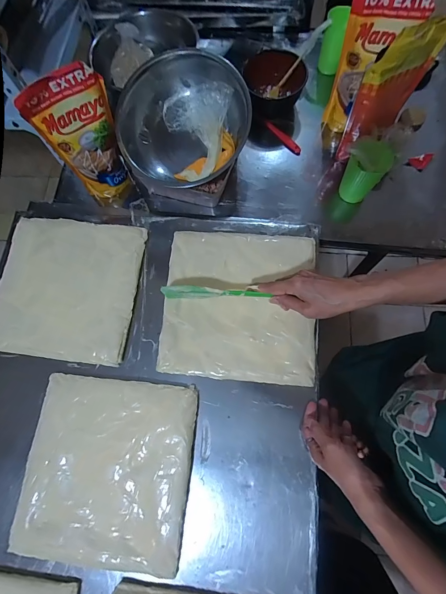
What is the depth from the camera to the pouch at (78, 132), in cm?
59.3
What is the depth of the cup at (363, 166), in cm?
60.3
